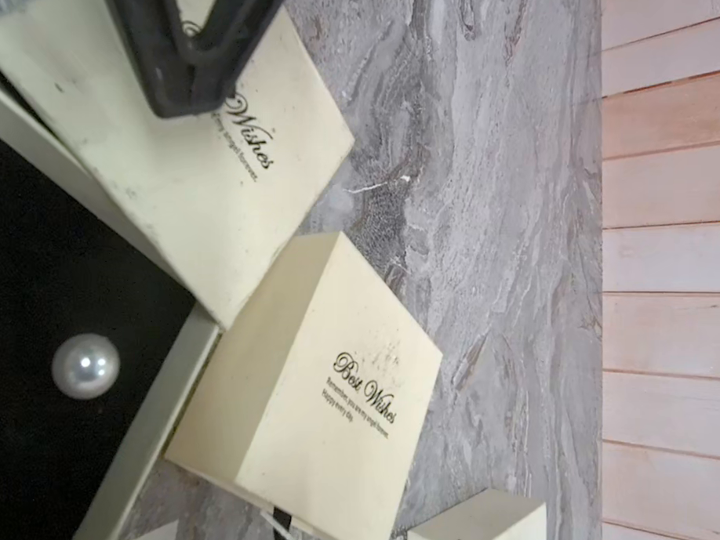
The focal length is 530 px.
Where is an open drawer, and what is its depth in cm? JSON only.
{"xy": [143, 443], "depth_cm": 13.1}
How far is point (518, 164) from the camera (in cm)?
37.4
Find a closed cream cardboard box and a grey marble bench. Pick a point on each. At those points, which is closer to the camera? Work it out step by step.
Closed cream cardboard box: at (312, 387), depth ≈ 16.0 cm
Grey marble bench: at (477, 70), depth ≈ 32.6 cm
Compare the depths: 16.0 < 32.6
Closer: closed cream cardboard box
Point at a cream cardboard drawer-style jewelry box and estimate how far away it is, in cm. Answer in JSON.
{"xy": [183, 167], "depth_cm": 13.0}
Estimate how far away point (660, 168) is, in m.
0.534
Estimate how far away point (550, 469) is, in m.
0.408
